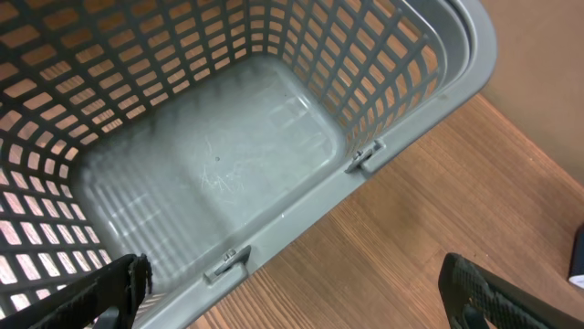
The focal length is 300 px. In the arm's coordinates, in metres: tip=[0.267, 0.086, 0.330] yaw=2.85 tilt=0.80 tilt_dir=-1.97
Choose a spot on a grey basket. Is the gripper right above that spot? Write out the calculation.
Grey basket: pixel (203, 169)
Where the gripper would land: (263, 268)
Gap right in the image ≈ -0.091 m
Gap up in the image ≈ 0.133 m
Image right, in the arm's axes = (cos(yaw), sin(yaw)) = (cos(2.85), sin(2.85)) = (-0.958, 0.287)
Image up, in the arm's axes = (-sin(yaw), cos(yaw)) = (-0.287, -0.958)
Move = gap right × image right + gap up × image up = -0.091 × (-0.958, 0.287) + 0.133 × (-0.287, -0.958) = (0.049, -0.154) m
Goal = tip + move = (0.267, 0.086) + (0.049, -0.154) = (0.316, -0.068) m
Distance to move = √(0.049² + (-0.154)²) = 0.162 m
Lined up (within 0.02 m)? 0.162 ≥ 0.02, so no
